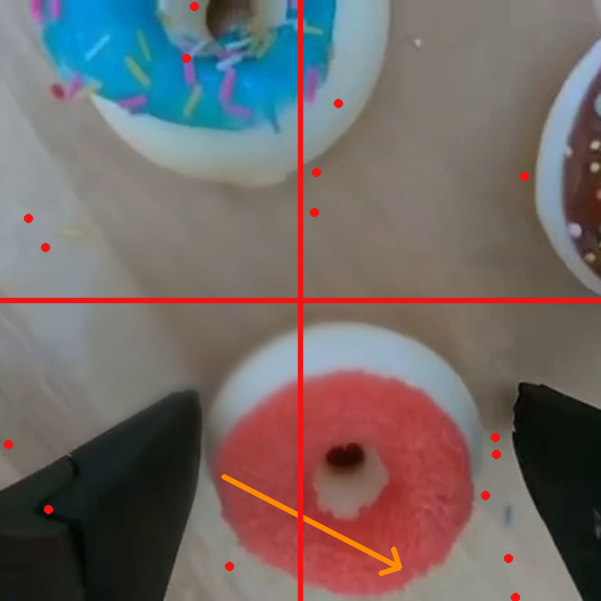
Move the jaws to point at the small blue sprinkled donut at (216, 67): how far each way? You'd go 2.2 centimetres to the left and 6.1 centimetres up.
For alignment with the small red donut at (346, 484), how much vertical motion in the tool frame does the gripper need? The small red donut at (346, 484) is 0.6 centimetres down.
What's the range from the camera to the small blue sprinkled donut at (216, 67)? Its depth is about 7.6 centimetres.
